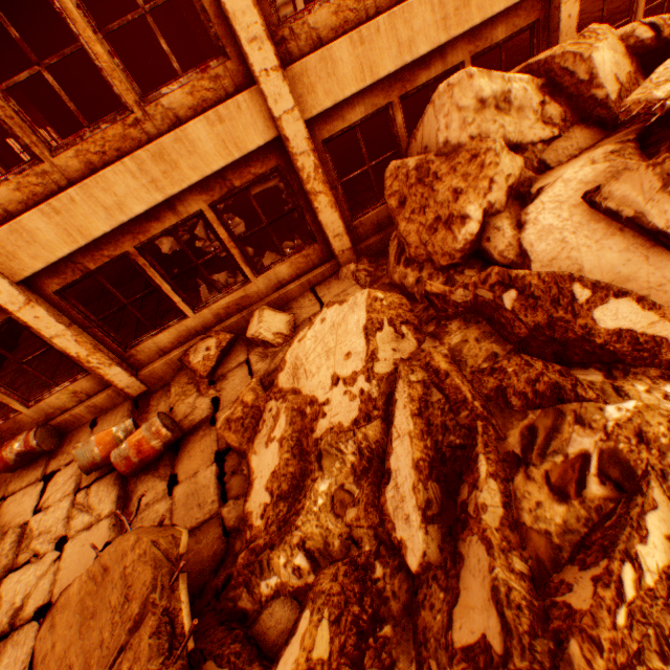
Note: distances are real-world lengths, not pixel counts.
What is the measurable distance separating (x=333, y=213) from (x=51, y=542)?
6.88 meters

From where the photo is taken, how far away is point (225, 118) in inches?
190

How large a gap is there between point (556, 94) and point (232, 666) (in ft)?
25.9

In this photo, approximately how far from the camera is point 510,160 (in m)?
4.28

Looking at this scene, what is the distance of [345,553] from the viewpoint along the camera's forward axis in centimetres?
308

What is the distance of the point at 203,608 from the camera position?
3.46 m

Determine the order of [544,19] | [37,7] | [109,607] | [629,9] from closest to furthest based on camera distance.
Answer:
[109,607]
[544,19]
[629,9]
[37,7]

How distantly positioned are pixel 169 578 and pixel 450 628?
7.52 ft

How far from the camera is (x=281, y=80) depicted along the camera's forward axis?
15.5 feet

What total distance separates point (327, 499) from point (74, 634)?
8.52ft

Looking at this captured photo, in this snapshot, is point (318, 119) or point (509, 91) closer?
point (509, 91)

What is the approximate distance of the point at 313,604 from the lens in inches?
98.0

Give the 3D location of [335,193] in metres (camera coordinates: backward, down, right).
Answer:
(-6.09, -2.58, 0.01)

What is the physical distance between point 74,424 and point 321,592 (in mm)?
6685

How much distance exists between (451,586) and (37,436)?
7.35 meters

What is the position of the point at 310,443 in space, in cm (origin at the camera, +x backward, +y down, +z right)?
(-388, 125, -28)

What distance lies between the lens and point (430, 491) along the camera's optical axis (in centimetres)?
301

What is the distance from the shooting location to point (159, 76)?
32.7 ft

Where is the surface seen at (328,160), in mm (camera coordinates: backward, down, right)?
(-5750, -2992, -117)

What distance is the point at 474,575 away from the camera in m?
2.29

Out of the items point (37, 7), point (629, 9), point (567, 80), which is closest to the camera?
point (567, 80)

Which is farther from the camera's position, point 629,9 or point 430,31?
point 629,9

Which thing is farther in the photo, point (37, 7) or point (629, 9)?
point (37, 7)
